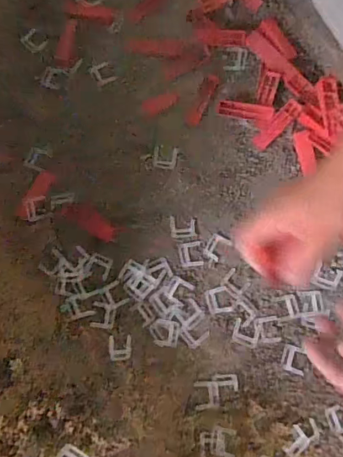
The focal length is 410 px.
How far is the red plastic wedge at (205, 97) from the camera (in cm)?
58.3
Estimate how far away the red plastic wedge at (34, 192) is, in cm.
55.9
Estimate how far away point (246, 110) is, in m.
0.564
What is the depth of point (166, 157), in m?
0.572
